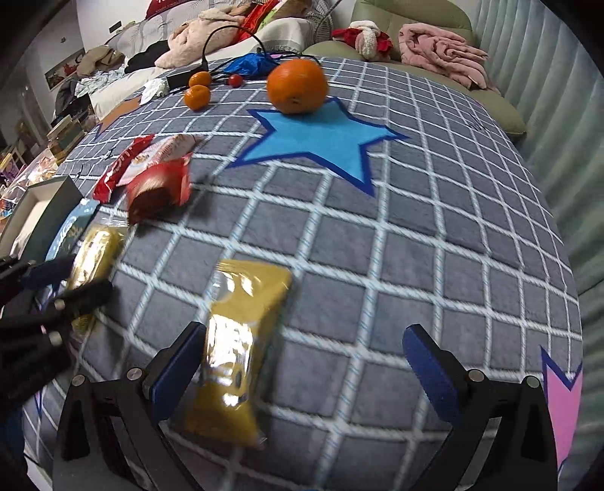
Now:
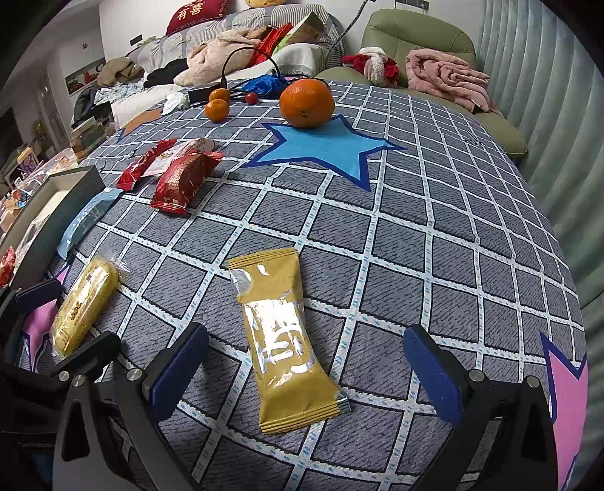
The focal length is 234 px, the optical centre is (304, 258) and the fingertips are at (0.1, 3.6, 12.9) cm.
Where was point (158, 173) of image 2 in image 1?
[134, 181]
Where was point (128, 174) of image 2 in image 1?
[103, 183]
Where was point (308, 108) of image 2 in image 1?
[299, 94]
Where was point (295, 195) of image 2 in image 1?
[290, 205]
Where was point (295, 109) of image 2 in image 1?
[284, 96]
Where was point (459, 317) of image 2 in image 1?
[468, 342]
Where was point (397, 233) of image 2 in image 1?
[406, 249]
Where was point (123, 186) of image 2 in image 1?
[99, 197]
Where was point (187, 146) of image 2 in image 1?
[164, 146]
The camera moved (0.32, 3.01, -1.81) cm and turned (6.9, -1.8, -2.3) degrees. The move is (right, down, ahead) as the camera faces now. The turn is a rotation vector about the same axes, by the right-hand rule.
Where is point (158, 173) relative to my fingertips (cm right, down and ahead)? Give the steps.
In image 1: (134, 181)
Lens distortion: large, but it has little effect on this depth
Without the rotation = (134, 181) rotated by (-6.9, 1.8, 2.3) degrees = (153, 206)
Parallax in y = 206 - 173 = 33 px
Pixels from centre = 206 - 258 = -52 px
Depth = (focal length × move down - pixels from centre × move ahead) / parallax = (234 × 3.01 - (-52) × (-1.81)) / 33 = (704.34 - 94.12) / 33 = 610.22 / 33 = 18.5 cm
Right of the camera ≈ -14.3 cm
Down from the camera ≈ -8.3 cm
Offset = (right, down, depth) - fingertips = (-14.3, -8.3, 18.5) - (0.1, 3.6, 12.9) = (-14.4, -11.9, 5.6) cm
Between the fingers? no
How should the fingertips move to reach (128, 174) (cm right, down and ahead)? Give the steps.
In image 1: (103, 183)
Lens distortion: large, but it has little effect on this depth
Without the rotation = (103, 183) rotated by (-6.9, 1.8, 2.3) degrees = (124, 207)
Parallax in y = 207 - 174 = 33 px
Pixels from centre = 207 - 258 = -51 px
Depth = (focal length × move down - pixels from centre × move ahead) / parallax = (234 × 3.01 - (-51) × (-1.81)) / 33 = (704.34 - 92.31) / 33 = 612.03 / 33 = 18.5 cm
Right of the camera ≈ -18.8 cm
Down from the camera ≈ -9.0 cm
Offset = (right, down, depth) - fingertips = (-18.8, -9.0, 18.5) - (0.1, 3.6, 12.9) = (-18.9, -12.6, 5.6) cm
Between the fingers? no
